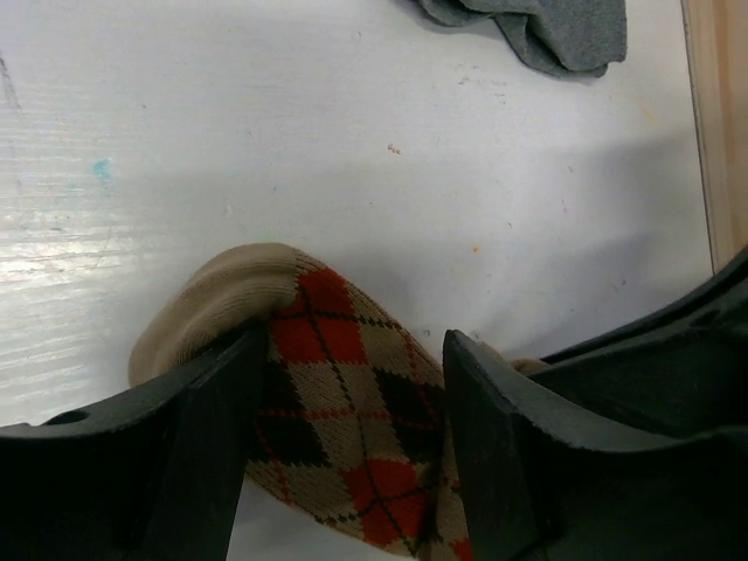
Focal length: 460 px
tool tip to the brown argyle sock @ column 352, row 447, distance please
approx. 4.1 cm

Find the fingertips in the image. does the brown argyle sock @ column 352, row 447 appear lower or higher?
lower

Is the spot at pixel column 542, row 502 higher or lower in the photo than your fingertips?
lower

